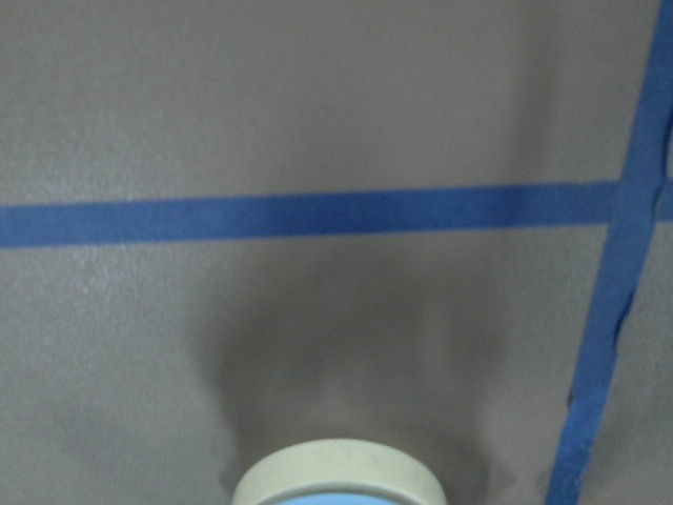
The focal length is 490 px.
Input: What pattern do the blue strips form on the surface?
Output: The blue strips form two lines that cross each other.
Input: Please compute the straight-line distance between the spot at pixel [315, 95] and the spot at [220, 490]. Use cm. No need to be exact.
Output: about 13cm
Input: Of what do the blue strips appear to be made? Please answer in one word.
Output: Tape
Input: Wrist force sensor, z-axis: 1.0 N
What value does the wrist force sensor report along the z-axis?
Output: The wrist force sensor reports 1.0 N along the z-axis.
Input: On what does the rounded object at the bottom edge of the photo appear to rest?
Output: On the greyish flat surface
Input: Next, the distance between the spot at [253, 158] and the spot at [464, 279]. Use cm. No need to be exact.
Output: about 6cm
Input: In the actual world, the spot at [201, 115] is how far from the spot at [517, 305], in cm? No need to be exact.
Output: about 9cm
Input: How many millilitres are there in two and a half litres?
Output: There are 2,500 millilitres in two and a half litres.
